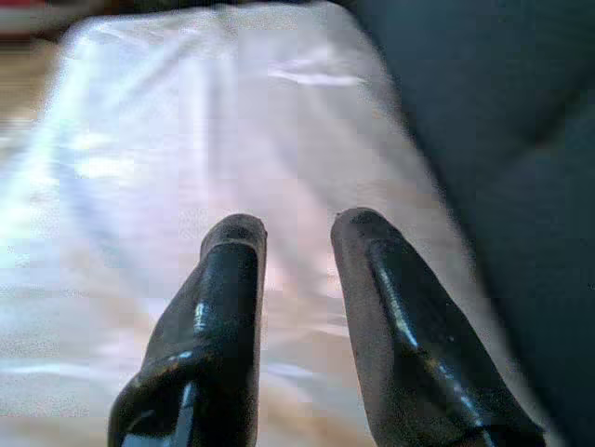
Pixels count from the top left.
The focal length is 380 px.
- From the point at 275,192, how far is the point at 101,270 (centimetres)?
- My estimate is 12.9 cm.
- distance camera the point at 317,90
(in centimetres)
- It's roughly 36.0 cm from the lens.
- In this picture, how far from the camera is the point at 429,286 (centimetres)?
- Roughly 6.5 cm from the viewpoint.
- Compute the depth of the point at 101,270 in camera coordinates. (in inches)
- Its depth is about 9.6 in.
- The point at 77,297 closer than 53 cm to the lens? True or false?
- True.
